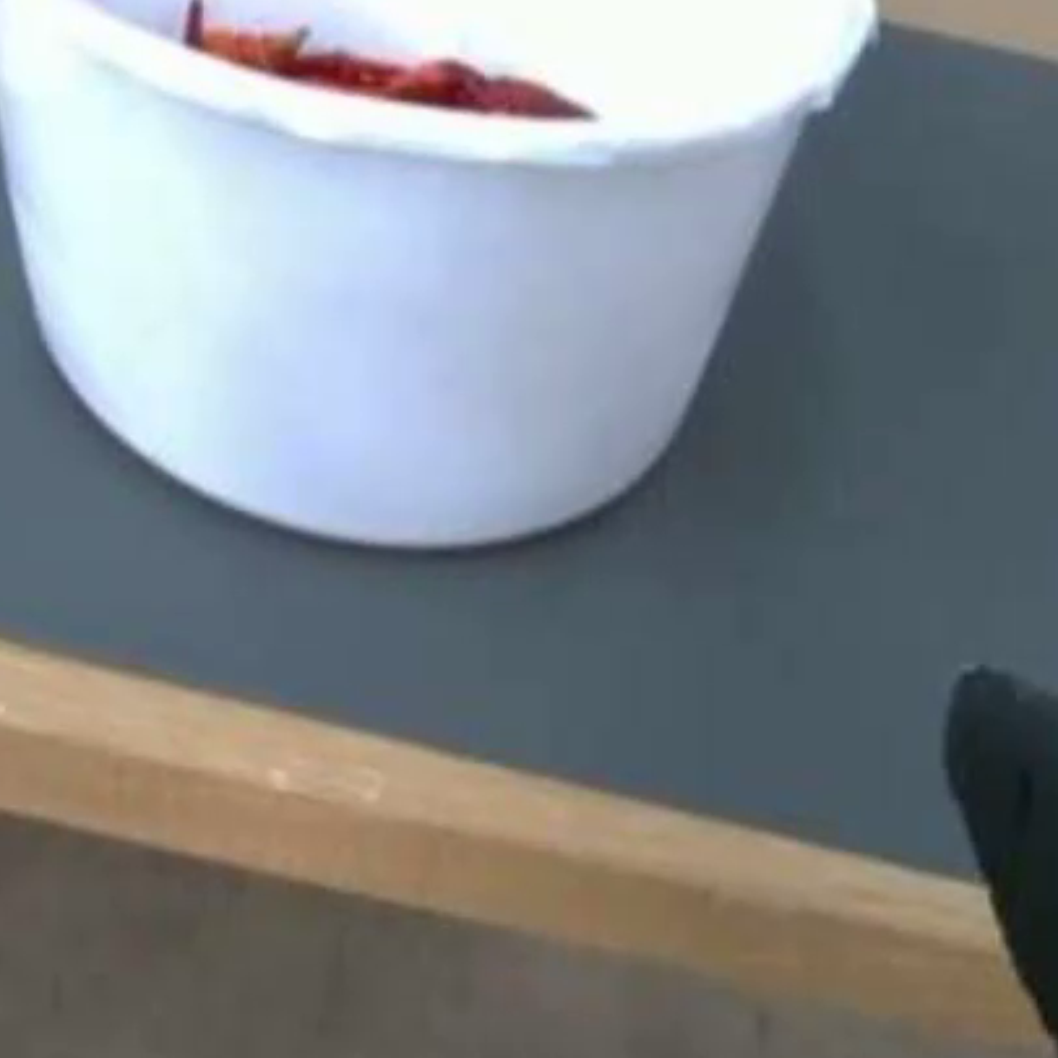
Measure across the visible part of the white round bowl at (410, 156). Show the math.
True size ≈ 18.2 cm
Edges: (3, 156), (788, 156)
Size in pixels = 788 − 3 = 785 px
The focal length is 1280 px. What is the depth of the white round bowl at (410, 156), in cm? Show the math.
Depth = focal length × true size ÷ size in pixels = 1280 × 18.2 ÷ 785 = 29.7 cm
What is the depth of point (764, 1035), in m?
1.25
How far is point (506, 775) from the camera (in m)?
0.28
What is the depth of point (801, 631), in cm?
32.0
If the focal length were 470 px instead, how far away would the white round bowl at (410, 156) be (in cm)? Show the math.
Depth = focal length × true size ÷ size in pixels = 470 × 18.2 ÷ 785 = 10.9 cm
